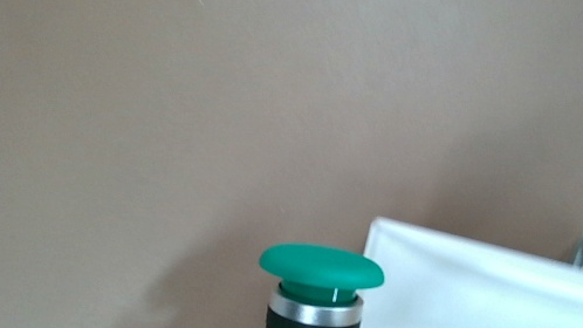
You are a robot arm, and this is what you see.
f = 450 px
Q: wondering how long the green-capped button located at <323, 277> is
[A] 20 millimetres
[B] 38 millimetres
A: [B]
